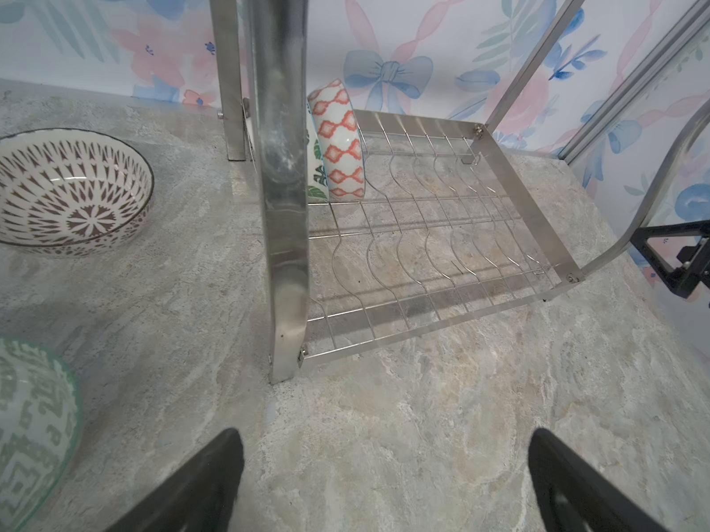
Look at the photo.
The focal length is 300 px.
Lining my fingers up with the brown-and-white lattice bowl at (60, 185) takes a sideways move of 11 inches to the left.
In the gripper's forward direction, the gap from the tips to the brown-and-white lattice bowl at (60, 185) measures 8 inches.
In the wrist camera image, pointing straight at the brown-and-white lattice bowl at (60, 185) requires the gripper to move up.
